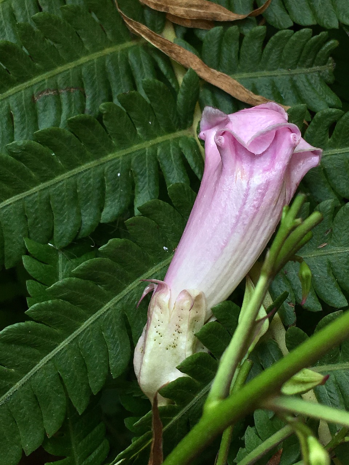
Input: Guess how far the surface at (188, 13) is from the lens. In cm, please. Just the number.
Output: 17.7
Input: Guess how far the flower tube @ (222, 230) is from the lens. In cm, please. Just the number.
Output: 15.0
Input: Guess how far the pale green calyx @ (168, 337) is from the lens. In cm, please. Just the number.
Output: 15.0
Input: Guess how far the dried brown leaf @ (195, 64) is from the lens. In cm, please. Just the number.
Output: 17.5
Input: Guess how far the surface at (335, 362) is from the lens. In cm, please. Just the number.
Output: 16.3
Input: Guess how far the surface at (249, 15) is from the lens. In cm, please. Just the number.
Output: 17.9
